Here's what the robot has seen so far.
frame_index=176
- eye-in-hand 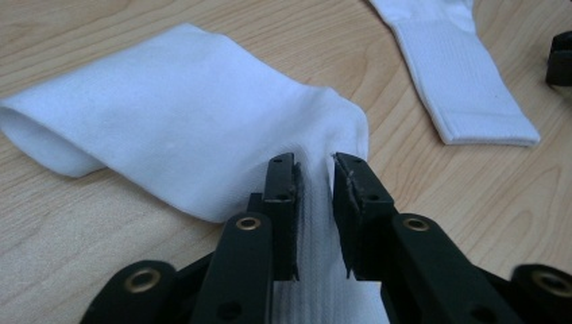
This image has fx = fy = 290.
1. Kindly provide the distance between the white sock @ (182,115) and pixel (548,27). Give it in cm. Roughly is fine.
Around 32 cm.
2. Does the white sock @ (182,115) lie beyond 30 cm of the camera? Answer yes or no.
No.
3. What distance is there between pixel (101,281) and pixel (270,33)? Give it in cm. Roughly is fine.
Around 15 cm.
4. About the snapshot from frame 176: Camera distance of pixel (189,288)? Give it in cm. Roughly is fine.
Around 6 cm.
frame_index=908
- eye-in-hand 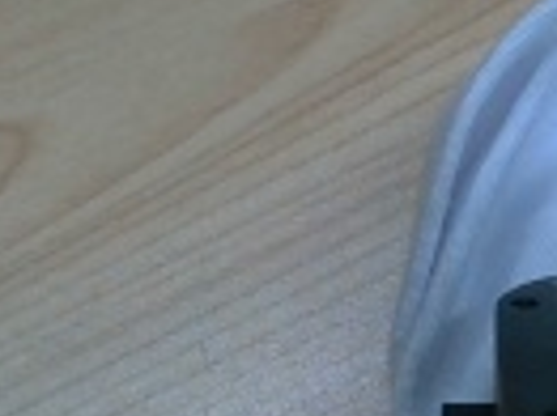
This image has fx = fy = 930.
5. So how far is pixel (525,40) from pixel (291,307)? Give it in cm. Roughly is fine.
Around 5 cm.
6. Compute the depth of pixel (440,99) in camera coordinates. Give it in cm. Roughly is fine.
Around 14 cm.
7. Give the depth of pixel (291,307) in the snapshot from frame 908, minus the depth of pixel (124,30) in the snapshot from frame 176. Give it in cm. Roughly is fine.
-2 cm.
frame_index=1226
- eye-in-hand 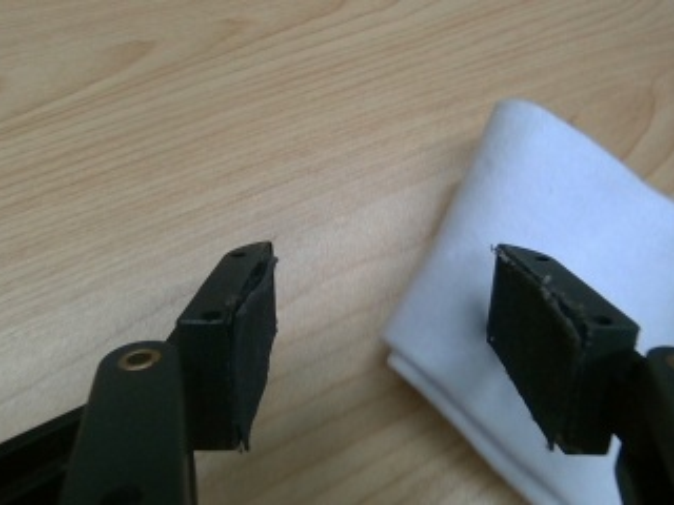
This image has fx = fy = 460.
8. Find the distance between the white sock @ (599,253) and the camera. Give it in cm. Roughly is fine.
Around 12 cm.
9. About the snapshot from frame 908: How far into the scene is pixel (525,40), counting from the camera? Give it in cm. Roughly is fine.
Around 13 cm.
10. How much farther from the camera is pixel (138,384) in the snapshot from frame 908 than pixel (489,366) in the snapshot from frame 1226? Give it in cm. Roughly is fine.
3 cm.
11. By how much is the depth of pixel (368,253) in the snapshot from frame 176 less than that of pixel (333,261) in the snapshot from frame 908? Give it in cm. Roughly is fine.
5 cm.
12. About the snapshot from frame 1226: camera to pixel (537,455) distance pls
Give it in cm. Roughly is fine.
Around 9 cm.
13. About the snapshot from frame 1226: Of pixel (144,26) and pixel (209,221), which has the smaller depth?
Pixel (209,221).
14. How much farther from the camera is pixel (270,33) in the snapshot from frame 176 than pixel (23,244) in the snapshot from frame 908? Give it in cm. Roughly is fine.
3 cm.
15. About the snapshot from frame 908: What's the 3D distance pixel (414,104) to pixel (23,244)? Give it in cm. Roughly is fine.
Around 6 cm.
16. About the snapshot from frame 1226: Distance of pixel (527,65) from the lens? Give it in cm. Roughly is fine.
Around 19 cm.
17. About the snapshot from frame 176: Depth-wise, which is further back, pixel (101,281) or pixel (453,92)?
Pixel (453,92).
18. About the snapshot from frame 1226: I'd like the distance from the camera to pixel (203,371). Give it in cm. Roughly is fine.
Around 7 cm.
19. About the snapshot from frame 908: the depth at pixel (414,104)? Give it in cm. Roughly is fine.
Around 14 cm.
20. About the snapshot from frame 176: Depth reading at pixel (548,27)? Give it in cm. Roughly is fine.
Around 26 cm.
